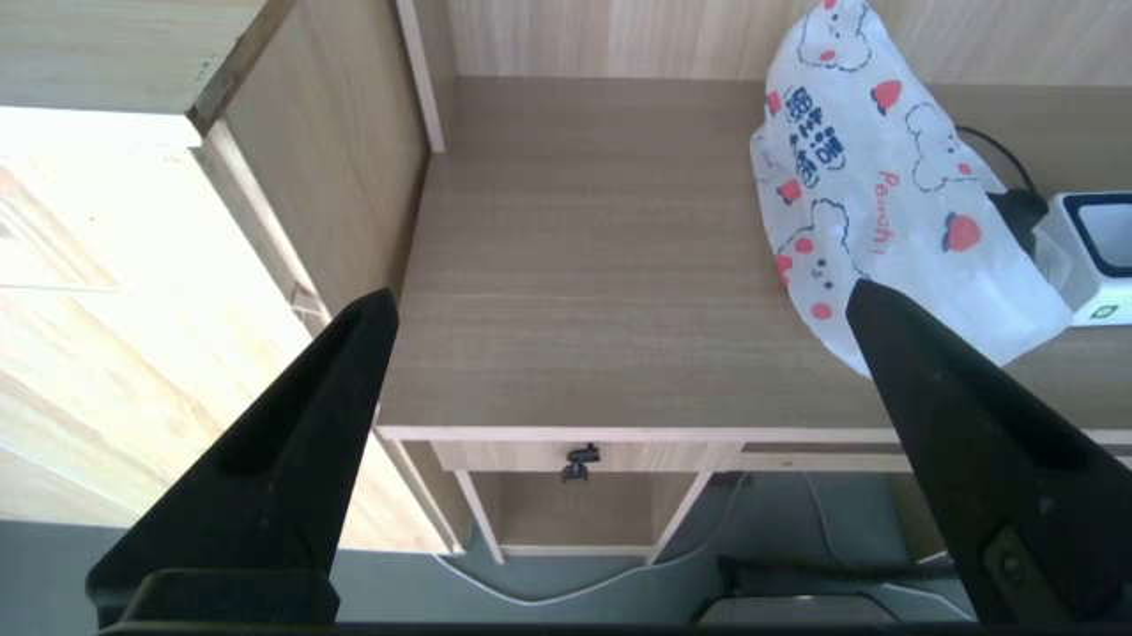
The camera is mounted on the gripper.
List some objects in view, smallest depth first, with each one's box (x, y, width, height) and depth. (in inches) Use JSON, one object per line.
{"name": "light wooden cabinet", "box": [0, 0, 469, 553], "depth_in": 12.1}
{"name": "black power adapter", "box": [957, 125, 92, 133], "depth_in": 16.9}
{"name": "white plastic bag", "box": [750, 0, 320, 375], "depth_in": 18.5}
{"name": "light wooden cabinet", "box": [377, 0, 755, 562], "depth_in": 20.3}

